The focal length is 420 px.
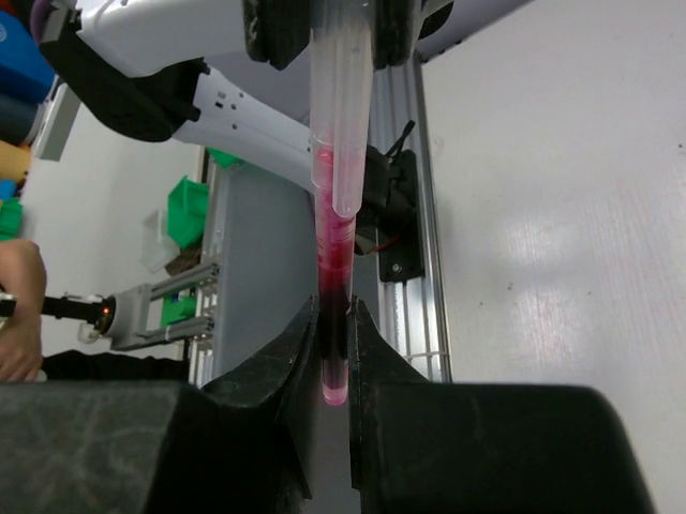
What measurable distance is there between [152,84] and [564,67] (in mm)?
473

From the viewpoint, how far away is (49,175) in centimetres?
203.0

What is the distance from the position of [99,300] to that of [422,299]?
2.731 feet

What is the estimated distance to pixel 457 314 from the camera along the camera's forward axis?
52.7 centimetres

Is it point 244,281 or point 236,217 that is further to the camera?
point 236,217

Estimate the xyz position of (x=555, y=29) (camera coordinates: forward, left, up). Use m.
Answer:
(0.542, -0.267, 0.293)

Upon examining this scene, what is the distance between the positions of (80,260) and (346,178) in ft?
7.380

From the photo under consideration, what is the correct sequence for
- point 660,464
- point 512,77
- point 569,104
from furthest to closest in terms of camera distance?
point 512,77 > point 569,104 > point 660,464

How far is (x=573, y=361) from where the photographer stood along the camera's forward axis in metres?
0.428

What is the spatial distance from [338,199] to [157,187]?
2284 millimetres

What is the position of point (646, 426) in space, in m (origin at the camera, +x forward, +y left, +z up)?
(0.376, -0.268, -0.156)

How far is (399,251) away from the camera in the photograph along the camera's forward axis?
1.952 feet

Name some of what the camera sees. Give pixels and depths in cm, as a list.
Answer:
- red pen [338, 129]: 8.8 cm

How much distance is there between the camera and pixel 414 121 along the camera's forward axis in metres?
0.650

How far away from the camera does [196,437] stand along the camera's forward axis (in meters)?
0.034

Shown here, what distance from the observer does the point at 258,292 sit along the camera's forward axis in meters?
0.796

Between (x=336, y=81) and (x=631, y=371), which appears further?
(x=631, y=371)

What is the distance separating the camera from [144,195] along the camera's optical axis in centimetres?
214.7
